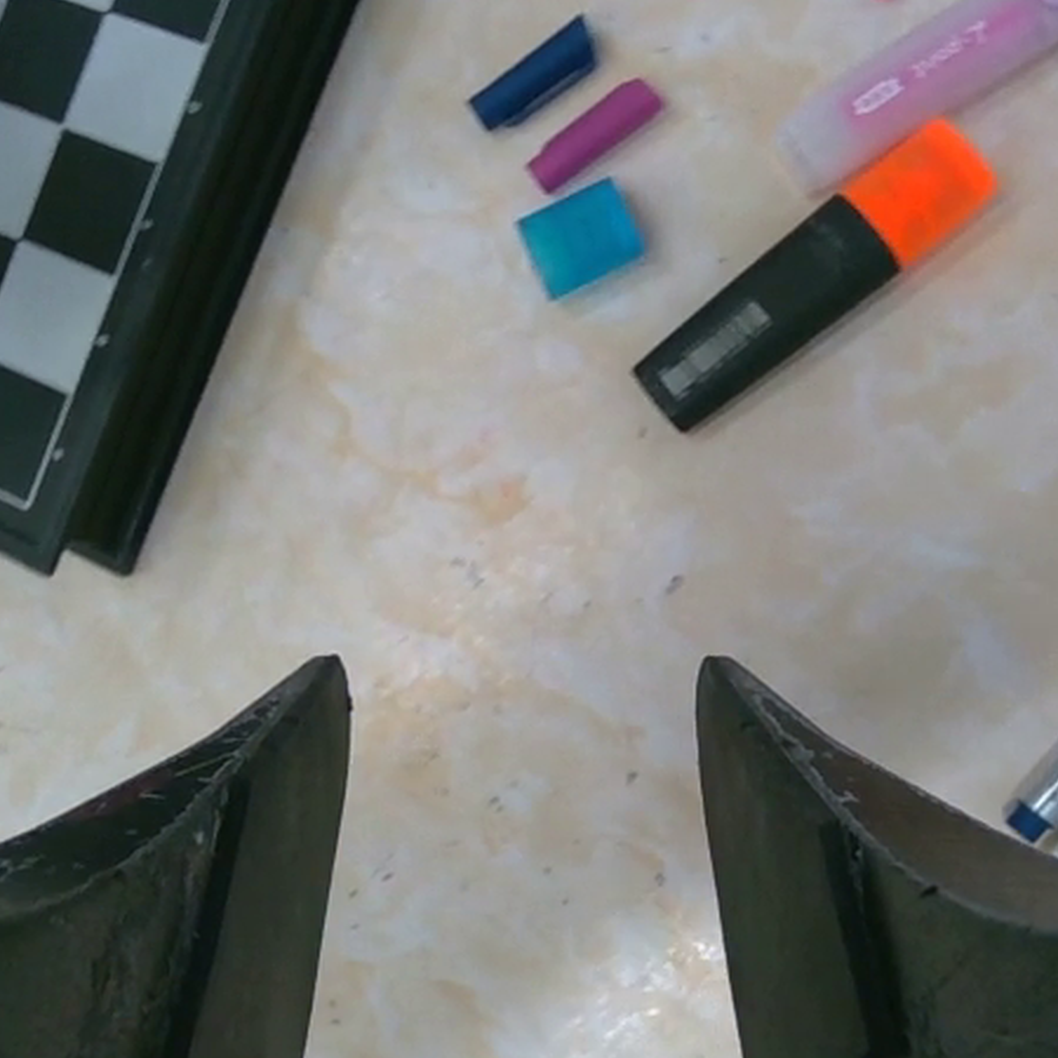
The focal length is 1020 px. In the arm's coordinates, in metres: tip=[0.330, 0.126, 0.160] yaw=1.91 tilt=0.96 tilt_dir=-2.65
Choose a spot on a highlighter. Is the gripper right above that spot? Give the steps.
Highlighter: at (920, 193)
Spot straight below the gripper: (635, 646)
Gap right in the picture ≈ 0.077 m
Gap up in the picture ≈ 0.120 m
Picture right, in the arm's axes = (cos(yaw), sin(yaw)) = (cos(1.91), sin(1.91)) = (-0.333, 0.943)
Picture up, in the arm's axes = (-sin(yaw), cos(yaw)) = (-0.943, -0.333)
Move = gap right · picture right + gap up · picture up = 0.077 · (-0.333, 0.943) + 0.120 · (-0.943, -0.333) = (-0.139, 0.033) m
New position = tip + move = (0.330, 0.126) + (-0.139, 0.033) = (0.191, 0.159) m
Length of the move = √((-0.139)² + 0.033²) = 0.143 m
Lined up (within 0.02 m)? 0.143 ≥ 0.02, so no
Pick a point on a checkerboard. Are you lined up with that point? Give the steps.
Checkerboard: at (12, 128)
Spot straight below the gripper: (635, 646)
Gap right in the picture ≈ -0.182 m
Gap up in the picture ≈ 0.151 m
Picture right, in the arm's axes = (cos(yaw), sin(yaw)) = (cos(1.91), sin(1.91)) = (-0.333, 0.943)
Picture up, in the arm's axes = (-sin(yaw), cos(yaw)) = (-0.943, -0.333)
Move = gap right · picture right + gap up · picture up = -0.182 · (-0.333, 0.943) + 0.151 · (-0.943, -0.333) = (-0.082, -0.222) m
New position = tip + move = (0.330, 0.126) + (-0.082, -0.222) = (0.248, -0.096) m
Length of the move = √((-0.082)² + (-0.222)²) = 0.237 m
Lined up (within 0.02 m)? 0.237 ≥ 0.02, so no
